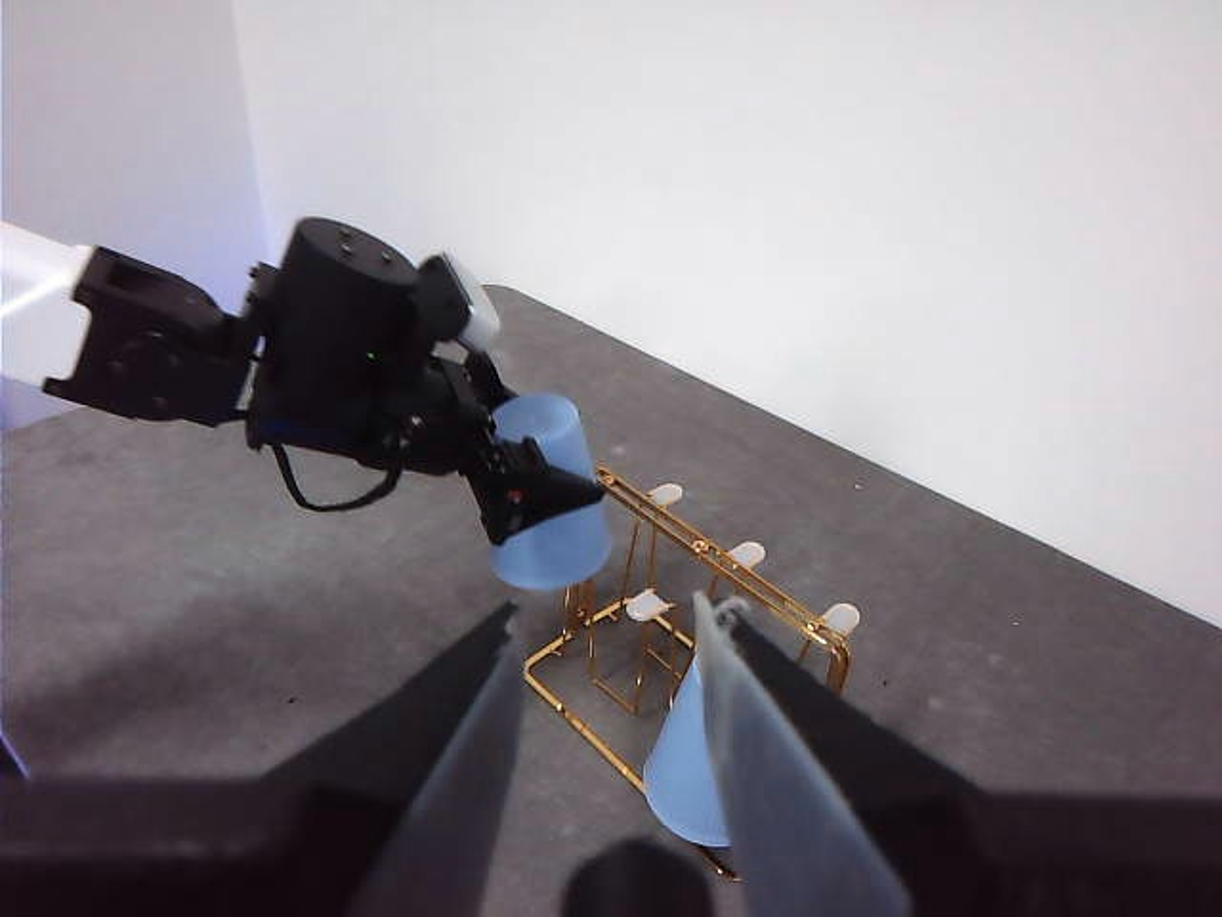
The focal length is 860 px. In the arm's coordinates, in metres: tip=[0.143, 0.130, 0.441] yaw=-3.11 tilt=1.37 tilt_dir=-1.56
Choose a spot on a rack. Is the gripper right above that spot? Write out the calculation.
Rack: pixel (764, 595)
Spot straight below the gripper: below the picture
Offset right in the picture ≈ 0.124 m
Offset up in the picture ≈ 0.319 m
Picture right, in the arm's axes = (cos(yaw), sin(yaw)) = (cos(-3.11), sin(-3.11)) = (-1.000, -0.032)
Picture up, in the arm's axes = (-sin(yaw), cos(yaw)) = (0.032, -1.000)
Move = offset right × picture right + offset up × picture up = 0.124 × (-1.000, -0.032) + 0.319 × (0.032, -1.000) = (-0.114, -0.323) m
Target = tip + move = (0.143, 0.130) + (-0.114, -0.323) = (0.029, -0.193) m
Distance to move = √((-0.114)² + (-0.323)²) = 0.343 m
Lined up (within 0.02 m)? 0.343 ≥ 0.02, so no
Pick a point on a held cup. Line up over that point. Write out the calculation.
Held cup: pixel (560, 524)
Spot straight below the gripper: below the picture
Offset right in the picture ≈ -0.011 m
Offset up in the picture ≈ 0.306 m
Picture right, in the arm's axes = (cos(yaw), sin(yaw)) = (cos(-3.11), sin(-3.11)) = (-1.000, -0.032)
Picture up, in the arm's axes = (-sin(yaw), cos(yaw)) = (0.032, -1.000)
Move = offset right × picture right + offset up × picture up = -0.011 × (-1.000, -0.032) + 0.306 × (0.032, -1.000) = (0.021, -0.306) m
Target = tip + move = (0.143, 0.130) + (0.021, -0.306) = (0.164, -0.176) m
Distance to move = √(0.021² + (-0.306)²) = 0.307 m
Already lined up (within 0.02 m)? 0.307 ≥ 0.02, so no
